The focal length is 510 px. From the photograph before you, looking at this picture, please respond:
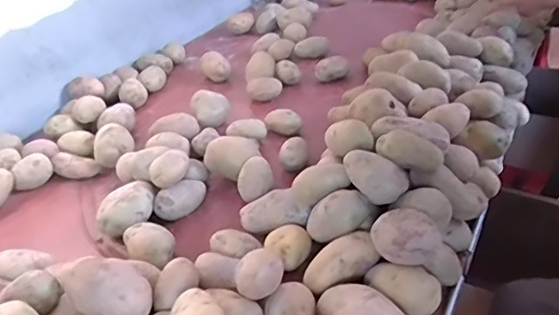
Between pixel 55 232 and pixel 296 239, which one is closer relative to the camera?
pixel 296 239

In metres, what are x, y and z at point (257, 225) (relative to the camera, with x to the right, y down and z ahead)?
(-0.028, 0.087, 0.666)

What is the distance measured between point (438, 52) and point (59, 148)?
0.641 m

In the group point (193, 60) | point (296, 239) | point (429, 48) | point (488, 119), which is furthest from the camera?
point (193, 60)

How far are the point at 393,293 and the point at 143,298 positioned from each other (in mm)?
259

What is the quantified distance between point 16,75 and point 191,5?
474mm

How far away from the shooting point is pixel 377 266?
1.860 feet

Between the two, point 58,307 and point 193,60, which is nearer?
point 58,307

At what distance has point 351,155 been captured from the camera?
0.598m

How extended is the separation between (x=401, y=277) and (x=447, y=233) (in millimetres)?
106

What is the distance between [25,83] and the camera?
908mm

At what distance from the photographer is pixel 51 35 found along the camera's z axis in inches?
36.15

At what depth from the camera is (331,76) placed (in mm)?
1021

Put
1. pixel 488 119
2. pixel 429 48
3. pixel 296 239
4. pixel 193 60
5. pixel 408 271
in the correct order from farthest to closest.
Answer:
pixel 193 60 → pixel 429 48 → pixel 488 119 → pixel 296 239 → pixel 408 271

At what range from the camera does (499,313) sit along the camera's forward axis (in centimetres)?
62.2

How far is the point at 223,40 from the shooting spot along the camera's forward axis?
131.2cm

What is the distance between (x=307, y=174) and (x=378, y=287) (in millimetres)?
164

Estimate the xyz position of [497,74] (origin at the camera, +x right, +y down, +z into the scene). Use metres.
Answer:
(0.359, -0.136, 0.832)

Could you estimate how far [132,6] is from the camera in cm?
106.8

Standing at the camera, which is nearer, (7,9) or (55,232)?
(55,232)

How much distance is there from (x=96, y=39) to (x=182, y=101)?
0.207m

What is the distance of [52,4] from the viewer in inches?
35.97

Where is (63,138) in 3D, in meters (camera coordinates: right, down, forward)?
(-0.362, -0.031, 0.869)
